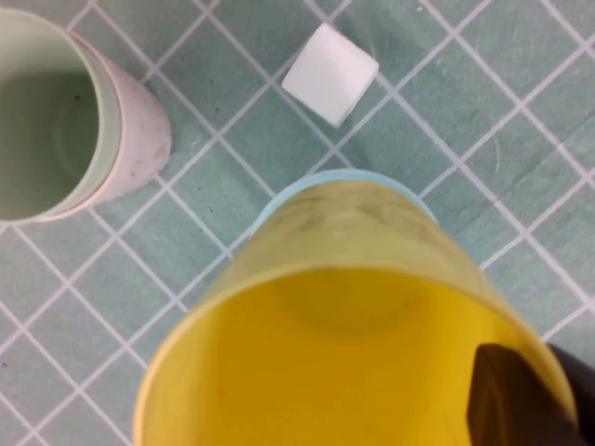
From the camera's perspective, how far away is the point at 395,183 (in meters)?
0.320

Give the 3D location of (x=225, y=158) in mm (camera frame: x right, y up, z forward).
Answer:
(-39, 43, 334)

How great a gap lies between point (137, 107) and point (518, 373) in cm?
19.9

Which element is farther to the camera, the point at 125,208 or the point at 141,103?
the point at 125,208

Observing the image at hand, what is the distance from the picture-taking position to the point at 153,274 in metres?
0.346

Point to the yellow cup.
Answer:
(353, 352)

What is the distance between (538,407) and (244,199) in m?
0.262

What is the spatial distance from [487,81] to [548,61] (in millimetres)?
34

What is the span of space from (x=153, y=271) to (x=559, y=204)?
240 millimetres

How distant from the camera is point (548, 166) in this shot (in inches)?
12.48

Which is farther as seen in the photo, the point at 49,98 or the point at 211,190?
the point at 211,190

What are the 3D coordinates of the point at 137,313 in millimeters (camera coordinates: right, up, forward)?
(-95, -51, 349)

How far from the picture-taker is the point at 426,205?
0.325 meters

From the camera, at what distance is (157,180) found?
0.339 metres

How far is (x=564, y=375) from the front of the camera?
0.096m

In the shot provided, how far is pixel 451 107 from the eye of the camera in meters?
0.318

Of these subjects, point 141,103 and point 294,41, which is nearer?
point 141,103

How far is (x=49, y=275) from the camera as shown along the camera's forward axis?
0.352 metres
